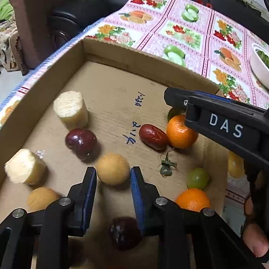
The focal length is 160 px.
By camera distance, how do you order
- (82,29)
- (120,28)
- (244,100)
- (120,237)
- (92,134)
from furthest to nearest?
(82,29)
(120,28)
(244,100)
(92,134)
(120,237)

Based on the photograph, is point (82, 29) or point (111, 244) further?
point (82, 29)

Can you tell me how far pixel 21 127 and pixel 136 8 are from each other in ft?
1.339

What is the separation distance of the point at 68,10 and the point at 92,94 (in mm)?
1148

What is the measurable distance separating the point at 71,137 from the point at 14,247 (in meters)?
0.102

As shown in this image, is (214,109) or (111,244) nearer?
(214,109)

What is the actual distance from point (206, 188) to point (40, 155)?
17.1 centimetres

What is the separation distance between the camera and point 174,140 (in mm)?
152

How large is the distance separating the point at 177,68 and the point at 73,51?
0.448ft

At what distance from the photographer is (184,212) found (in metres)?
0.077

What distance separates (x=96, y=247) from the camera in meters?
0.109

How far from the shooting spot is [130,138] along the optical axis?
0.535ft

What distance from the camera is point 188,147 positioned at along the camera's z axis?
156 mm

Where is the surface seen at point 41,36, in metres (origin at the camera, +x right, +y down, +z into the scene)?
(-0.709, -0.784, 0.907)

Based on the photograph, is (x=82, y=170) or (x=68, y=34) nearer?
(x=82, y=170)

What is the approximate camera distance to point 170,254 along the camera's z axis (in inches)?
1.83

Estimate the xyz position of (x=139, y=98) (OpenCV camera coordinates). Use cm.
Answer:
(0.7, -4.4, 19.0)

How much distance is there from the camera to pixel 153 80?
0.209 m

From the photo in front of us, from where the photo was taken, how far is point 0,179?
11.2 centimetres

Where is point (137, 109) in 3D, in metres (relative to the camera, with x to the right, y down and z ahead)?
(0.004, -0.029, 0.182)

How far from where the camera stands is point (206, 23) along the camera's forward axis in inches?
12.89

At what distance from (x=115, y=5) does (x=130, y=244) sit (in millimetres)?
1502

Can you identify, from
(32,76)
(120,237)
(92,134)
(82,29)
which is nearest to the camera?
(120,237)
